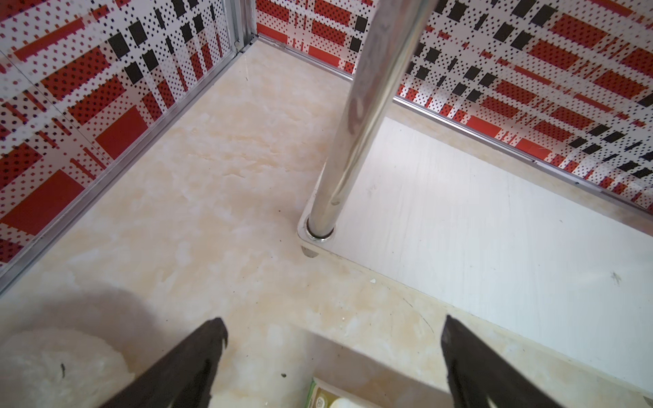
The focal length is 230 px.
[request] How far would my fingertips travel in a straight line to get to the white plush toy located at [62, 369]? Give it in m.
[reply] About 0.186 m.
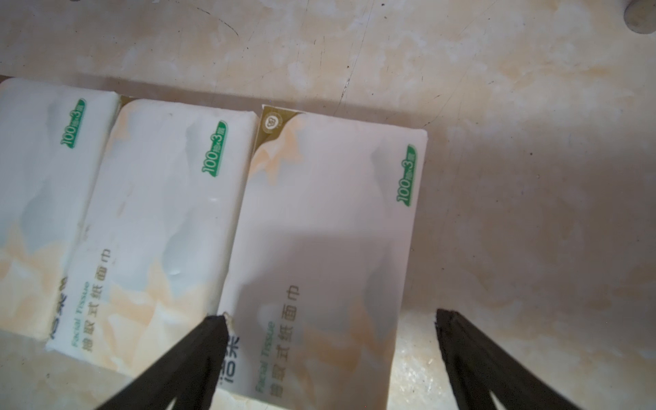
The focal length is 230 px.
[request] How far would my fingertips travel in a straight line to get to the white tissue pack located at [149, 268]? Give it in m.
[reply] About 0.095 m.
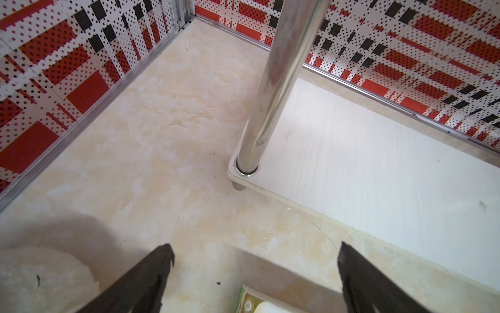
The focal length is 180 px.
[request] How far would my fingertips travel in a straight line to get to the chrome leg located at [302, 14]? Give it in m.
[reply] About 0.107 m.
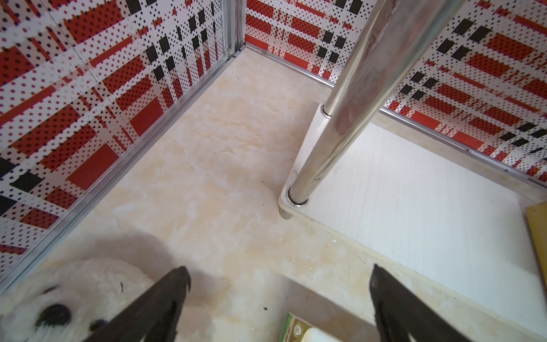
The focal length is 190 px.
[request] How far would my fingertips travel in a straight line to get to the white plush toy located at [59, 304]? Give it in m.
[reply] About 0.179 m.
